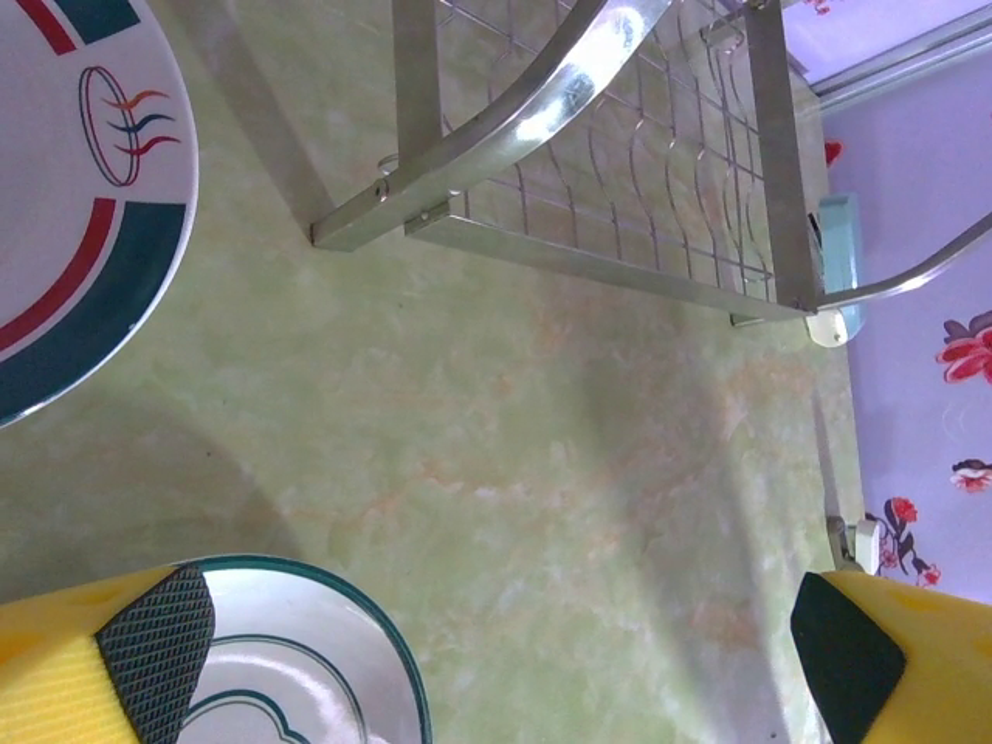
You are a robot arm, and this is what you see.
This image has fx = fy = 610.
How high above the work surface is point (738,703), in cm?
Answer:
0.0cm
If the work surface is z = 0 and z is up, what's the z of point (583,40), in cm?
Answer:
15.2cm
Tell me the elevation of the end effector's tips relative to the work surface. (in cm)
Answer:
16.7cm
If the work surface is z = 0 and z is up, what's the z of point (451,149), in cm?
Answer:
9.7cm
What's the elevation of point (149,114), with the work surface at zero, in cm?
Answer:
1.9cm
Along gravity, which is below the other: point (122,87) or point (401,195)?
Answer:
Point (122,87)
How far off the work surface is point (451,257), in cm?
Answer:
0.0cm
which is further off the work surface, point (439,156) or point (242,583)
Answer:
Point (439,156)
